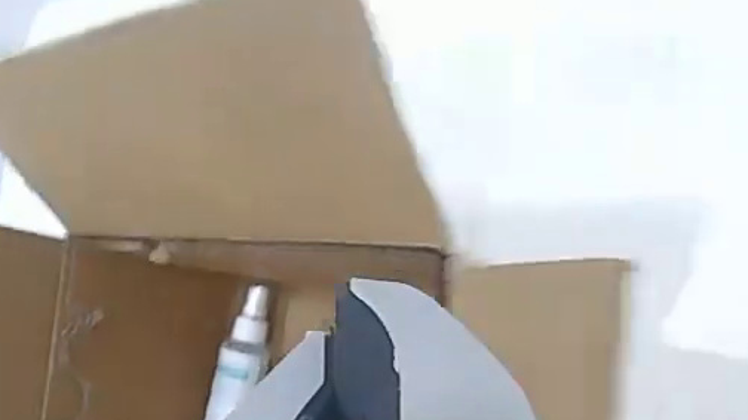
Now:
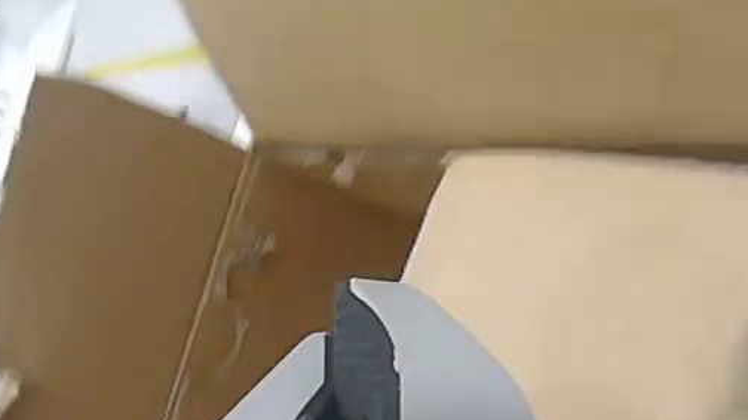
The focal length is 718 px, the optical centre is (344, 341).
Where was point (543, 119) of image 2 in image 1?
[319, 235]
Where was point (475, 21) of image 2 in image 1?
[268, 181]
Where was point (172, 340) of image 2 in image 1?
[30, 413]
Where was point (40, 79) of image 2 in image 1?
out of view
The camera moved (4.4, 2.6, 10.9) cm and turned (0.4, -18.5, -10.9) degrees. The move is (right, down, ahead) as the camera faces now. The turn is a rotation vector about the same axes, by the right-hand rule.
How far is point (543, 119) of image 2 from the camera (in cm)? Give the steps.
Match in image 1: (319, 235)
Lens distortion: small
Corrected for the turn = (319, 235) rotated by (-0.4, 18.5, 10.9) degrees = (577, 255)
Disparity in y = 255 - 119 = 136 px
Pixels from centre = 255 - 341 = -86 px
Depth = (focal length * move down - pixels from centre * move ahead) / disparity = (718 * 2.6 - (-86) * 10.9) / 136 = (1866.8 - (-937.4)) / 136 = 2804.2 / 136 = 20.6 cm
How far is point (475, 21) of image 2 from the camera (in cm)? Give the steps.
Match in image 1: (268, 181)
Lens distortion: small
Corrected for the turn = (268, 181) rotated by (-0.4, 18.5, 10.9) degrees = (534, 193)
Disparity in y = 193 - 21 = 172 px
Pixels from centre = 193 - 341 = -148 px
Depth = (focal length * move down - pixels from centre * move ahead) / disparity = (718 * 2.6 - (-148) * 10.9) / 172 = (1866.8 - (-1613.2)) / 172 = 3480 / 172 = 20.2 cm
